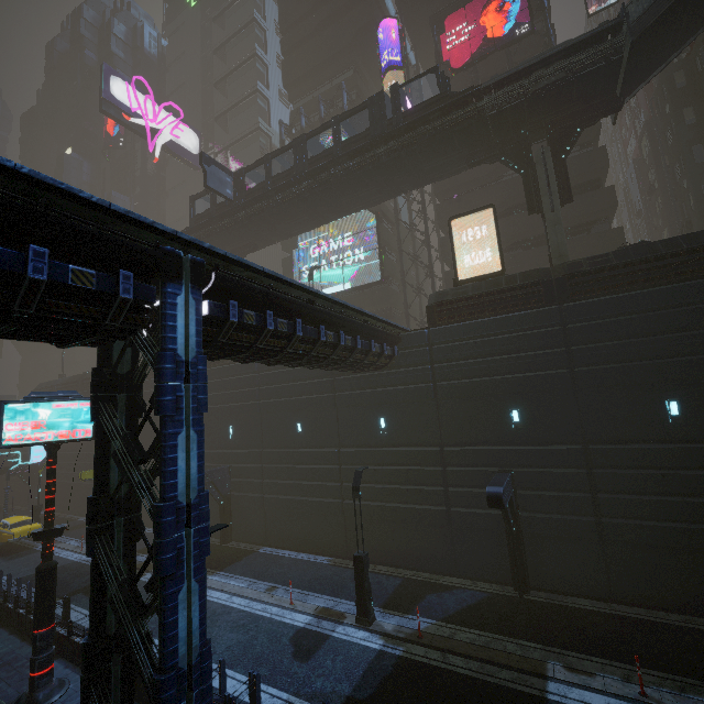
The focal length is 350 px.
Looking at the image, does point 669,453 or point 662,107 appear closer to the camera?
point 669,453

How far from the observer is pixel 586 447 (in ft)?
48.4

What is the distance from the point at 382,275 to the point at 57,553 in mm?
31544

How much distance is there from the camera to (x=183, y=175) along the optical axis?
56.6 metres

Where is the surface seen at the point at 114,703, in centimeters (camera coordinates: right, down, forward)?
(-535, 794, 795)

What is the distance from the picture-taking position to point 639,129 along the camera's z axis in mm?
37562

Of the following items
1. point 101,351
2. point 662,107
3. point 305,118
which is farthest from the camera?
point 305,118

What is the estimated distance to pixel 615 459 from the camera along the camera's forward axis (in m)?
13.9

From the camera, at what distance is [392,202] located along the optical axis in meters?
42.5

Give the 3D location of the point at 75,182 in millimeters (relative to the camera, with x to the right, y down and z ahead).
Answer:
(-52314, -32137, 66562)

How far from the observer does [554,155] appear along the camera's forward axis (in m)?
19.3

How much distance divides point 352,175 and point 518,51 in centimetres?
1961

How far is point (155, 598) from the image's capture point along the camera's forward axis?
7.92 metres

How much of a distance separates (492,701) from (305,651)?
611 centimetres

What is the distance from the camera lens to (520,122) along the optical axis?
776 inches

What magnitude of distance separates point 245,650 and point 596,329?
18.2m

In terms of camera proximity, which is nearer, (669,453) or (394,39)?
(669,453)

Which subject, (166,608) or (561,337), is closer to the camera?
(166,608)

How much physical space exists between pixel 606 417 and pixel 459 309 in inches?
305

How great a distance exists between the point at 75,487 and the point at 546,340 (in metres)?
42.6

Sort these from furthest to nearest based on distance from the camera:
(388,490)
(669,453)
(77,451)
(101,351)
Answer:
(77,451), (388,490), (669,453), (101,351)

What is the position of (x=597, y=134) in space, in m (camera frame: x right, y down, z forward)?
(17.73, -15.67, 25.39)

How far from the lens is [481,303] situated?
57.9 ft
